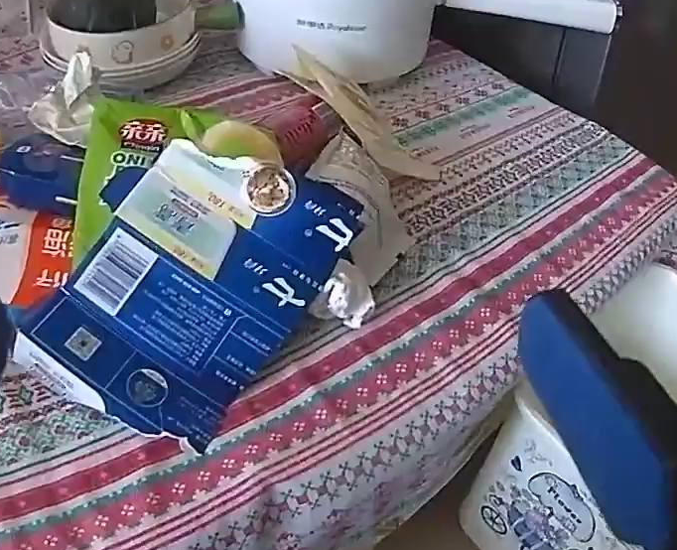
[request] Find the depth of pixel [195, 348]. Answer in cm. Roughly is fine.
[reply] about 34 cm
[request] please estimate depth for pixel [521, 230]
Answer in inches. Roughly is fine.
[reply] about 18 in
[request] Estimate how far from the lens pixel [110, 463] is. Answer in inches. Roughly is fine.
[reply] about 12 in
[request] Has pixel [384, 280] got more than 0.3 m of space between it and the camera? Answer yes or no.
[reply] yes
